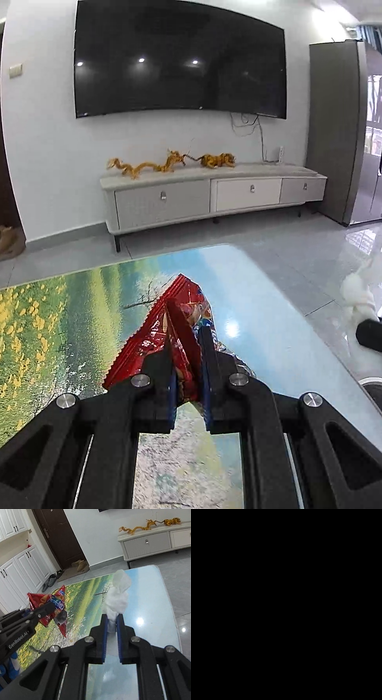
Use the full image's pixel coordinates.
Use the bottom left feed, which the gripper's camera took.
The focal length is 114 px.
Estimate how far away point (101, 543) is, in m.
1.56
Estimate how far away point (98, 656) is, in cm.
6.7
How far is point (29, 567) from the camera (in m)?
1.75
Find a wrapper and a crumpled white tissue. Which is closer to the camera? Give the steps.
Wrapper: at (47, 599), depth ≈ 17.4 cm
Crumpled white tissue: at (118, 596), depth ≈ 12.4 cm
Depths: 12.4 < 17.4
Closer: crumpled white tissue
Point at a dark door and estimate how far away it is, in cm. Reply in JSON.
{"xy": [54, 527], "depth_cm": 193.5}
